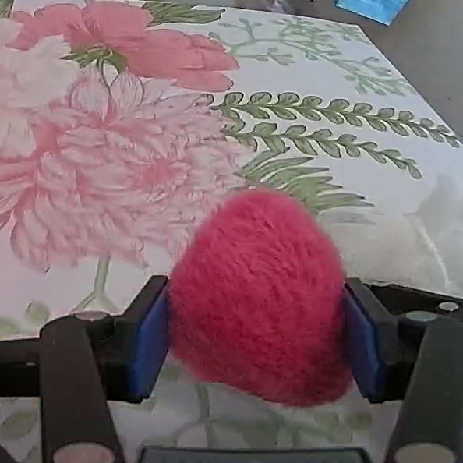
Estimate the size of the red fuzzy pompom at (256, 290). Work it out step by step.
Real span: about 5.4 cm
Edges: (249, 190), (264, 399)
Span in pixels = sqrt((264 - 249)^2 + (399 - 190)^2) = 210 px
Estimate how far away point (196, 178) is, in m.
0.319
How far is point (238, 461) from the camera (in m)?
0.057
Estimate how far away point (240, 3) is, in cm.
126.6
